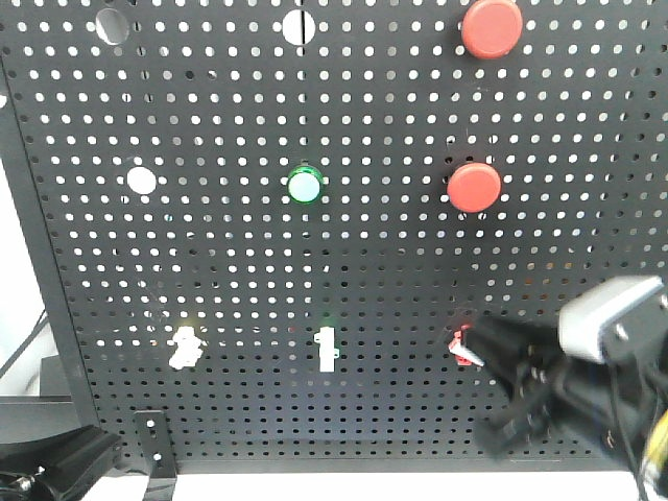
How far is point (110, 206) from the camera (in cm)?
41.2
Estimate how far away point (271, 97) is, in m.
0.371
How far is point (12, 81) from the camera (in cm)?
36.7
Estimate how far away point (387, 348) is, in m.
0.472
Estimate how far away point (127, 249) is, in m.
0.428
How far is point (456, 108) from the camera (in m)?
0.378
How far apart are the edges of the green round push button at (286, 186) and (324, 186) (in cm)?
3.0
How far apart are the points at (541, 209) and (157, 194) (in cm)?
30.7
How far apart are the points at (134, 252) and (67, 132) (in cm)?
10.6
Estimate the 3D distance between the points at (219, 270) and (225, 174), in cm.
8.6
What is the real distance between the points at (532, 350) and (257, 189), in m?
0.245
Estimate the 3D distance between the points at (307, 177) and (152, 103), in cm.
12.5
